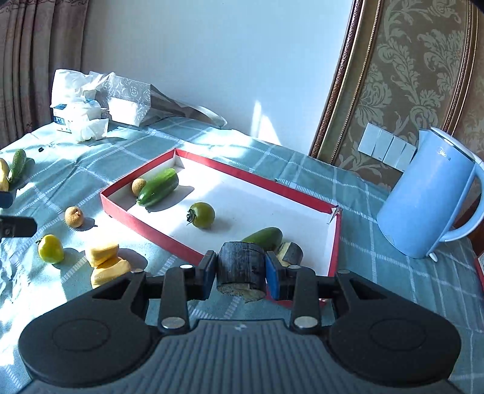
Query: Any idea how wide the green tomato seen at [202, 215] is? Reply in plain English.
Result: I'd say 3.5 cm.
Query: Which lies at a shorter distance from the camera: the blue kettle seen at [430, 197] or the yellow-green tomato seen at [50, 248]? Reply in plain English.
Result: The yellow-green tomato sits closer.
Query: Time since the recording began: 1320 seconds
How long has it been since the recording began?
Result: It has been 1320 seconds since the recording began.
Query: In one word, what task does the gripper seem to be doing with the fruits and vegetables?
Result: sorting
Query: The dark eggplant chunk seen at [241, 268] is how far from the camera? Reply in plain English.
Result: Roughly 12.6 cm.
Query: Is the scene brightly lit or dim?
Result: brightly lit
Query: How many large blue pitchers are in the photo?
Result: just one
